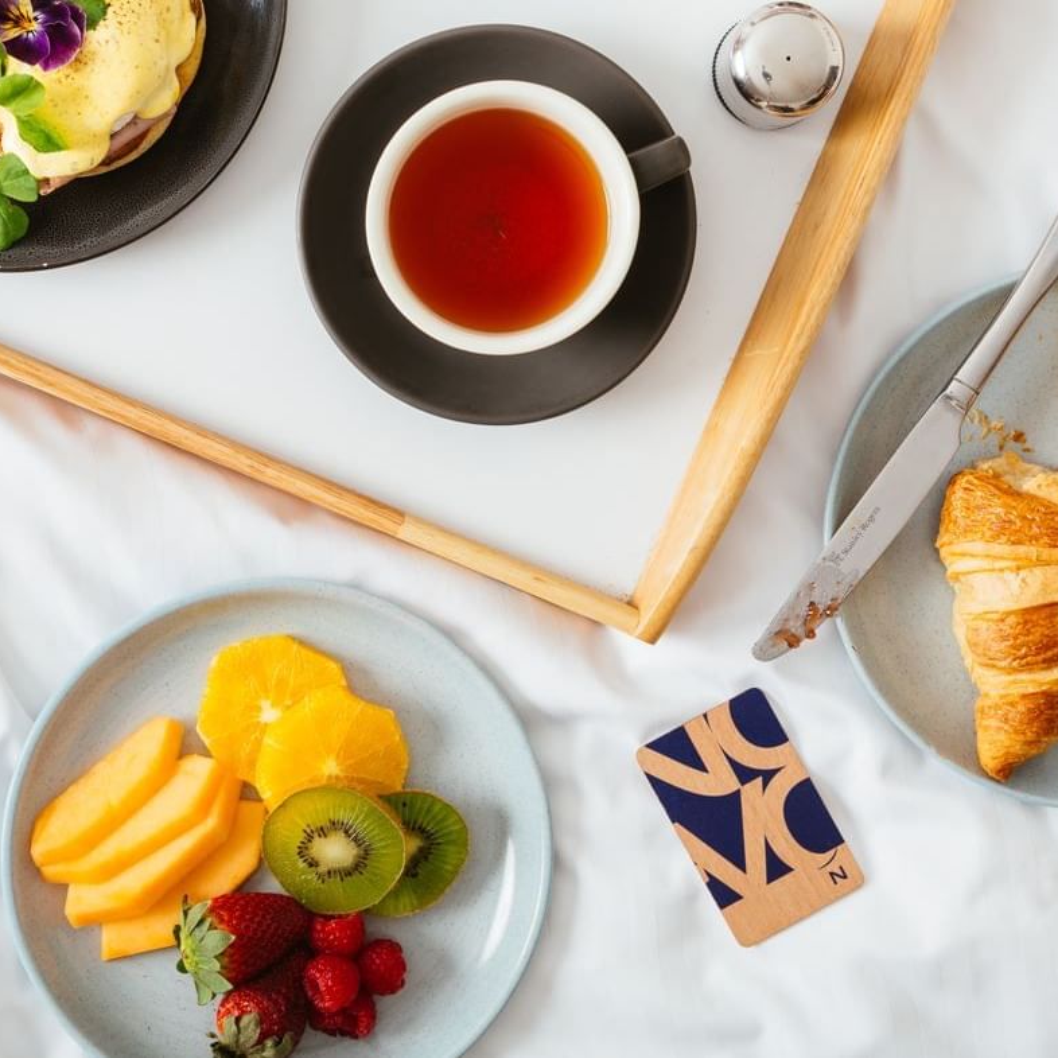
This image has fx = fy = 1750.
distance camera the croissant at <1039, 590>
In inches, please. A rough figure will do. 26 in
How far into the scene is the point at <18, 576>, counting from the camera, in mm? 720 mm
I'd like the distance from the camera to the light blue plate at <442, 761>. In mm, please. 713 mm
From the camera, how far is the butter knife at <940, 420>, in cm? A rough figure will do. 67 cm
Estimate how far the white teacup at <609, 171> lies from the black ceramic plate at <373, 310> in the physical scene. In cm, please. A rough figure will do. 10 cm
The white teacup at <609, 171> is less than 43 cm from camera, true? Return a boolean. false
